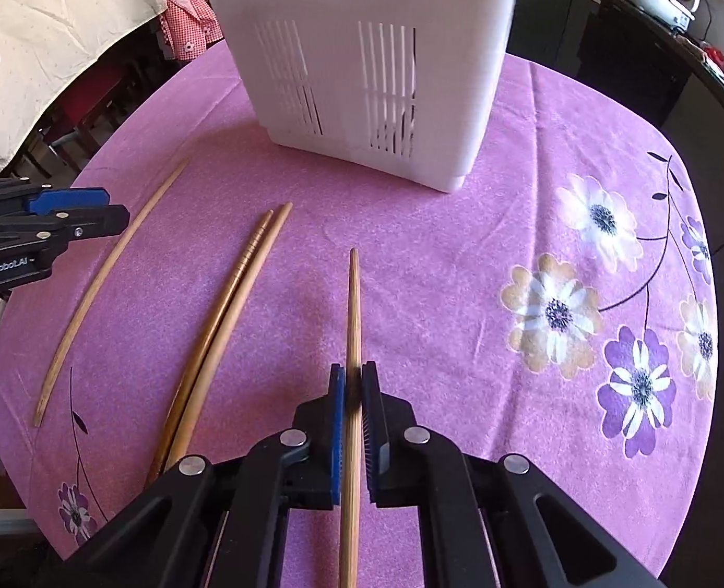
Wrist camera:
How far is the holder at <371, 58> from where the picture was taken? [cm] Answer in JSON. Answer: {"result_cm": 10.7}
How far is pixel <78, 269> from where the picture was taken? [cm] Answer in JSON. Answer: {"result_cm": 17.5}
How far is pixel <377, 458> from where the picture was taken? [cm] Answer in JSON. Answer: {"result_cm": 7.4}
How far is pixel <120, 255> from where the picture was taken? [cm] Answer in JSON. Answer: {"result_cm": 17.4}
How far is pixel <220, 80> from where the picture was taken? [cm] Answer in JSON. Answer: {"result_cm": 25.1}
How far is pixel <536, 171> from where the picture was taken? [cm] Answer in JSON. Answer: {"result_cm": 17.6}
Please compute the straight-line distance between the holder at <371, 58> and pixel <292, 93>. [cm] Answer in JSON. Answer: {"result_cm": 5.5}
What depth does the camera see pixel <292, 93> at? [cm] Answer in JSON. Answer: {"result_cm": 14.3}
